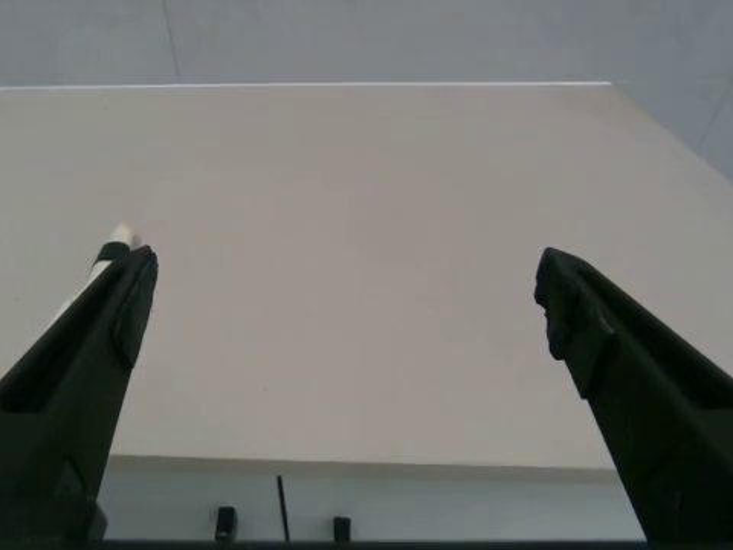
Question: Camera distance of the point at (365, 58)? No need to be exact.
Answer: ~66 centimeters

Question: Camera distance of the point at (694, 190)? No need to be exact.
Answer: ~50 centimeters

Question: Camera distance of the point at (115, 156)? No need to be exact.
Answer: ~51 centimeters

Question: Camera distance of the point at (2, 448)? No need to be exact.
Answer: ~6 centimeters

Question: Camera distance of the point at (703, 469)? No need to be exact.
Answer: ~7 centimeters

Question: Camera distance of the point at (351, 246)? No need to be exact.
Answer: ~41 centimeters

